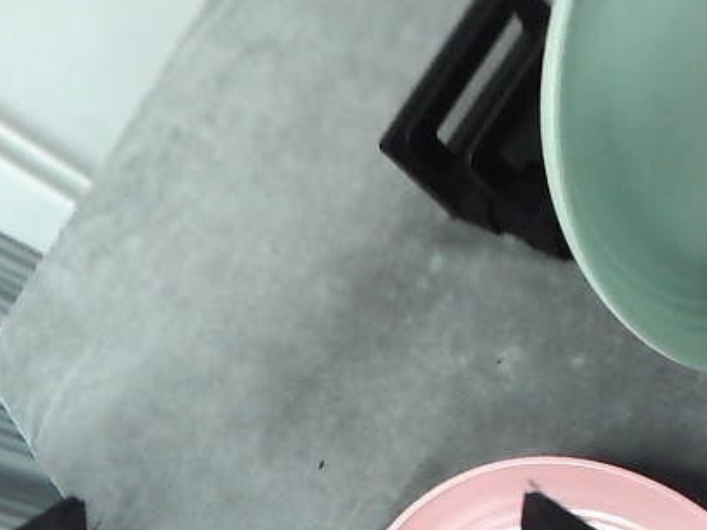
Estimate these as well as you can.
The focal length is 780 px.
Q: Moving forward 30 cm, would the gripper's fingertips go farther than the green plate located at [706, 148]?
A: yes
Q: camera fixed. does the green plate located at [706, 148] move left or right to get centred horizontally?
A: left
